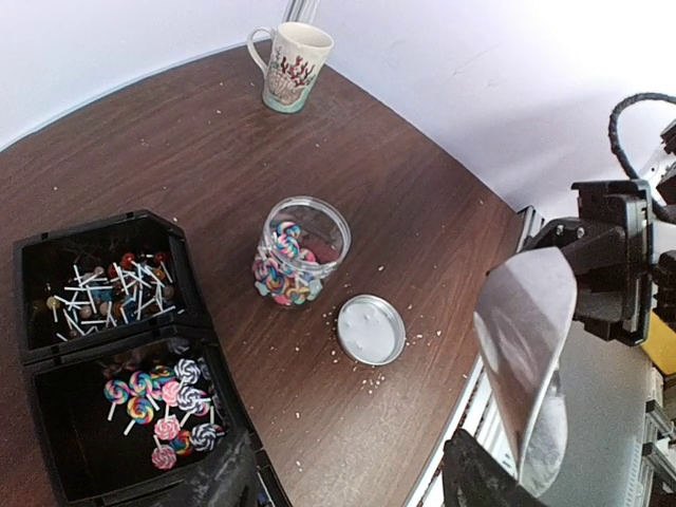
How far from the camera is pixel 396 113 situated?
0.708m

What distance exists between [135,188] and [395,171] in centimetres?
41.4

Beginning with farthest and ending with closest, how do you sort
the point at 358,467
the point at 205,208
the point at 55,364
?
the point at 205,208 → the point at 358,467 → the point at 55,364

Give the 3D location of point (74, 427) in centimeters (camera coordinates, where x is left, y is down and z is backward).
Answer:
(25.5, 15.3, -24.1)

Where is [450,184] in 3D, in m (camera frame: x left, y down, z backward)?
(-0.197, -0.152, -0.645)

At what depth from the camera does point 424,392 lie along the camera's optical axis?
40.7 centimetres

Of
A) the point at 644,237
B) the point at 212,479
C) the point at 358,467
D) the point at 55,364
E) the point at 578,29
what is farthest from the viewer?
the point at 578,29

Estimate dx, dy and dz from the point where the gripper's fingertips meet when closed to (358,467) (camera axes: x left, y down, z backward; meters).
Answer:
(-0.011, 0.161, -0.240)

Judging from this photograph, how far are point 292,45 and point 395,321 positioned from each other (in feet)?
1.379

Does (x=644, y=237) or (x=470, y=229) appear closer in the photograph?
(x=644, y=237)

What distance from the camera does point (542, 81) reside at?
554 mm

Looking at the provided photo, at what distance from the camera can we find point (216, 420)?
298 mm

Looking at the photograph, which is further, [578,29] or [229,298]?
[578,29]

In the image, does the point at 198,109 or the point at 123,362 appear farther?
the point at 198,109

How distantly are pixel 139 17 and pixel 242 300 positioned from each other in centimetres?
48.6

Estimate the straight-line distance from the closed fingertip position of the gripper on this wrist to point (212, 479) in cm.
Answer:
4.2

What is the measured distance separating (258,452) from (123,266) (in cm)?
23.0

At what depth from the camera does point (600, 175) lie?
23.25 inches

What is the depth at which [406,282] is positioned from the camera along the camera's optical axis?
0.481 metres

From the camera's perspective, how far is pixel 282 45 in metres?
0.462

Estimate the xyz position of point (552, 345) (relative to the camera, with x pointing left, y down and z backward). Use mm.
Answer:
(-52, 21, -78)

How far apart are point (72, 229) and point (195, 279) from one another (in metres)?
0.136

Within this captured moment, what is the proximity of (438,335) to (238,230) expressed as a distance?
292 millimetres

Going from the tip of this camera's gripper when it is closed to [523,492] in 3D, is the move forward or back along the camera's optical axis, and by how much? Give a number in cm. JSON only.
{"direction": "back", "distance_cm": 3.6}

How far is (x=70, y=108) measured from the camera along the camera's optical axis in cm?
41.0

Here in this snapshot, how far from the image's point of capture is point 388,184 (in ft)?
1.873

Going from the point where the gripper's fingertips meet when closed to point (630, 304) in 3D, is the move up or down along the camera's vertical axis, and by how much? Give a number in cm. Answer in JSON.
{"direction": "up", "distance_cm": 3.0}
